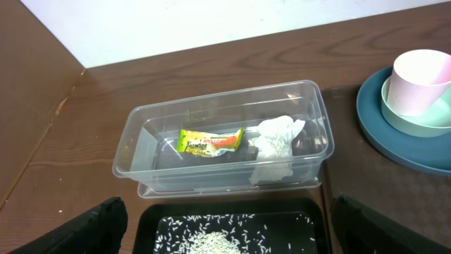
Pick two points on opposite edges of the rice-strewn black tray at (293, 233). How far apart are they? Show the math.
Real size ≈ 28.3 cm
Edge pixels: (138, 226), (323, 226)
Apparent size = 323 − 138 = 185 px
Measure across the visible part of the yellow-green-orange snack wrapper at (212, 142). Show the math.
Real size ≈ 12.0 cm
Edge pixels: (177, 144), (239, 142)
Apparent size = √((239 − 177)² + (144 − 142)²) = 62 px
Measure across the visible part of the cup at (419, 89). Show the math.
Real size ≈ 9.9 cm
Edge pixels: (419, 49), (419, 115)
Apparent size = 115 − 49 = 66 px
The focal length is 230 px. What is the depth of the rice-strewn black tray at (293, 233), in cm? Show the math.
Depth = focal length × real size / apparent size = 230 × 28.3 / 185 = 35.2 cm
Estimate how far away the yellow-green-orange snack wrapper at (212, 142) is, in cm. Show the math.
Depth = focal length × real size / apparent size = 230 × 12.0 / 62 = 44.5 cm
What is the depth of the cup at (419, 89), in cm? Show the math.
Depth = focal length × real size / apparent size = 230 × 9.9 / 66 = 34.5 cm
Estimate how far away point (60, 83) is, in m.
0.655
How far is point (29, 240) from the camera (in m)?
0.432
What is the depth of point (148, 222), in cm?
37.4
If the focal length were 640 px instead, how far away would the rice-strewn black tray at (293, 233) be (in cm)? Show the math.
Depth = focal length × real size / apparent size = 640 × 28.3 / 185 = 97.9 cm
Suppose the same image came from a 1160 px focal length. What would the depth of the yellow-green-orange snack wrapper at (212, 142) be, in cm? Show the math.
Depth = focal length × real size / apparent size = 1160 × 12.0 / 62 = 224.5 cm
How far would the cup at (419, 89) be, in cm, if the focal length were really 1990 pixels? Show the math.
Depth = focal length × real size / apparent size = 1990 × 9.9 / 66 = 298.5 cm
